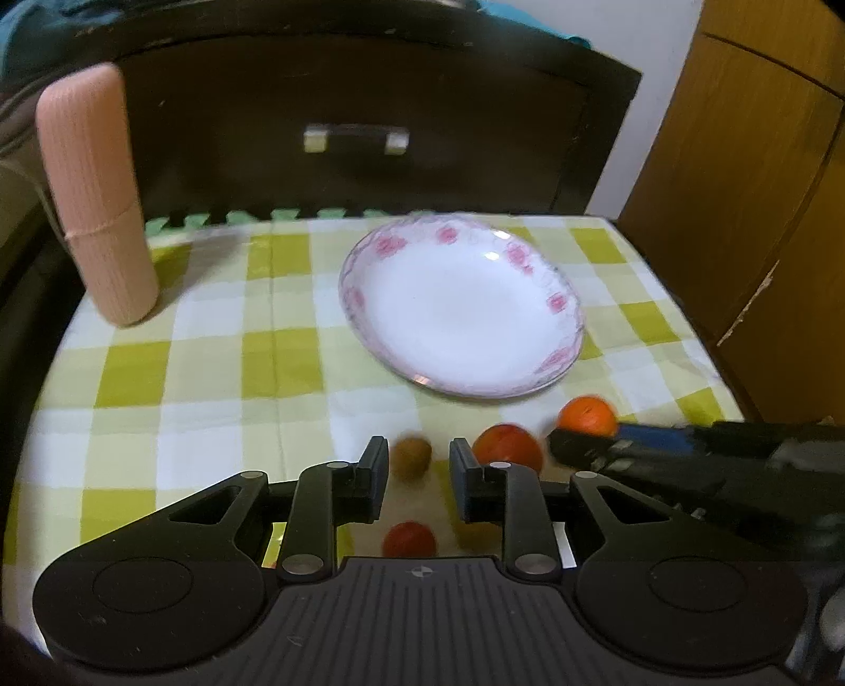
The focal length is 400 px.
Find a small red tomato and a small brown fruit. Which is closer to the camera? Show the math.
Small red tomato: at (410, 539), depth ~ 18.2 cm
Small brown fruit: at (411, 458), depth ~ 22.9 cm
Depths: 18.2 < 22.9
Closer to the camera: small red tomato
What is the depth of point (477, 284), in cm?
32.9
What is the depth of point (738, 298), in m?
0.60
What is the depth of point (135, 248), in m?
0.21
